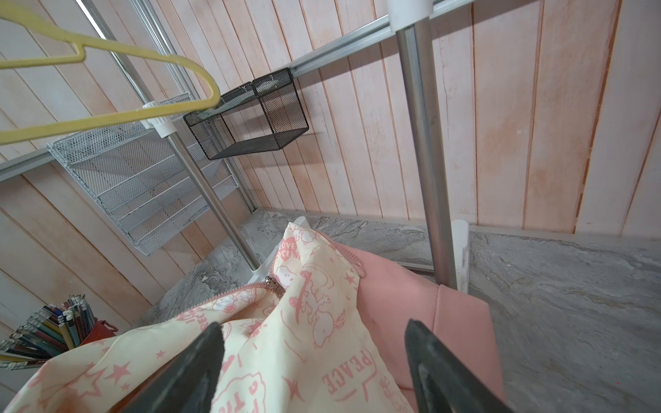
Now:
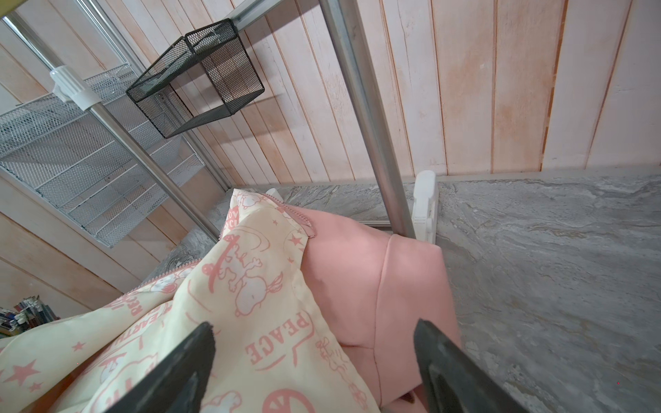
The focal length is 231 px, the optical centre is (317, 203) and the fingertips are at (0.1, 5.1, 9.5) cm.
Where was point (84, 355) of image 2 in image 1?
[161, 362]
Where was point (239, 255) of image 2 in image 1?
[313, 290]
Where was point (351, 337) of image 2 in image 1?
[407, 380]
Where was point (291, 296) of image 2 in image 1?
[352, 333]
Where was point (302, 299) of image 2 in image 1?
[362, 337]
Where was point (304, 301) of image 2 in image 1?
[364, 339]
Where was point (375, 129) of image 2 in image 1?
[435, 193]
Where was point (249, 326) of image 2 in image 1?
[323, 357]
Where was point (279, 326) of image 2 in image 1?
[346, 361]
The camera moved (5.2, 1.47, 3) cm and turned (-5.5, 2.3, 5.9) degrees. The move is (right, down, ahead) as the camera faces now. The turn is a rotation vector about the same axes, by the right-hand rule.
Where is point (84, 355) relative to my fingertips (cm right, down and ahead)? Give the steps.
Same point in image 1: (161, 362)
Lens distortion: small
Without the rotation = (161, 362) rotated by (5.5, -2.3, -5.9) degrees = (173, 350)
Parallax in x = 173 - 84 = 89 px
Pixels from centre = 173 - 317 = -144 px
Depth = (focal length · move right - pixels from centre · move ahead) / parallax = (231 · 5.2 - (-144) · 3) / 89 = (1201.2 - (-432)) / 89 = 1633.2 / 89 = 18.4 cm
Right of the camera ≈ -18.5 cm
Down from the camera ≈ 11.4 cm
Offset = (right, down, depth) - fingertips = (-18.5, 11.4, 18.4) - (0.1, 5.1, 9.5) = (-18.6, 6.3, 8.9) cm
Between the fingers? no
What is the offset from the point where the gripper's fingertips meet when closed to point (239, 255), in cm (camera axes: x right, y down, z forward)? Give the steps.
Same point in image 1: (313, 290)
Lens distortion: small
Without the rotation = (313, 290) rotated by (5.5, -2.3, -5.9) degrees = (312, 266)
Parallax in x = 312 - 239 = 73 px
Pixels from centre = 312 - 317 = -5 px
Depth = (focal length · move right - pixels from centre · move ahead) / parallax = (231 · 5.2 - (-5) · 3) / 73 = (1201.2 - (-15)) / 73 = 1216.2 / 73 = 16.7 cm
Right of the camera ≈ -5.6 cm
Down from the camera ≈ 3.5 cm
Offset = (right, down, depth) - fingertips = (-5.6, 3.5, 16.7) - (0.1, 5.1, 9.5) = (-5.7, -1.6, 7.2) cm
Between the fingers? no
